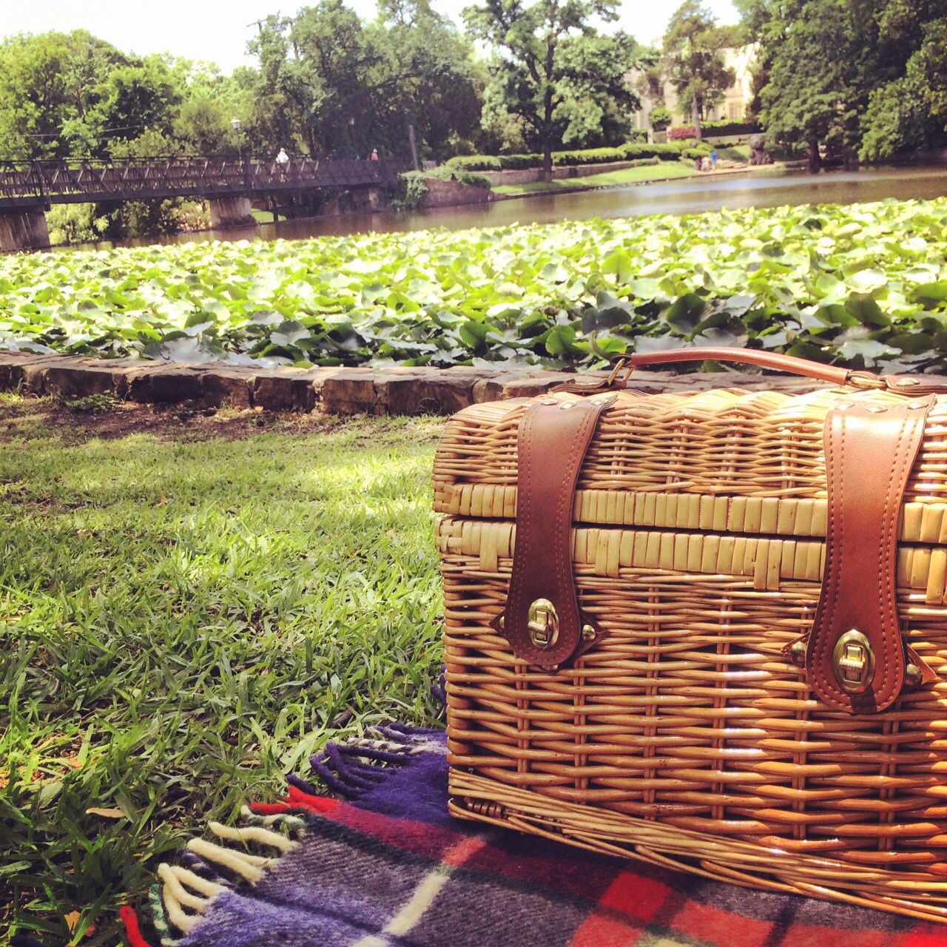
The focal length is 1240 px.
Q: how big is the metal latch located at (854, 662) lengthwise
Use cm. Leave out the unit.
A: 3.7
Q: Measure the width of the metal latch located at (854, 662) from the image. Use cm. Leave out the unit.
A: 2.4
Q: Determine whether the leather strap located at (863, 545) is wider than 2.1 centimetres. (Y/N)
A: Y
